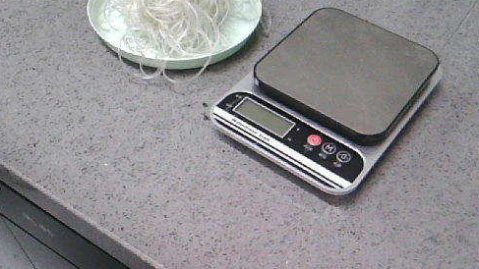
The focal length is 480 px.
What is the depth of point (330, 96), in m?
0.427
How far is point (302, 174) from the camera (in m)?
0.393
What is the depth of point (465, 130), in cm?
46.1
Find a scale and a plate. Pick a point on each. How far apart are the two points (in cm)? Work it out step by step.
Scale: at (323, 105), depth ≈ 42.0 cm
Plate: at (239, 25), depth ≈ 51.8 cm
Gap in the image plane ≈ 12.8 cm
Depth gap = 51.8 − 42.0 = 9.8 cm
Total distance = √(gap in the image plane² + depth gap²) = √(12.8² + 9.8²) = 16.1 cm
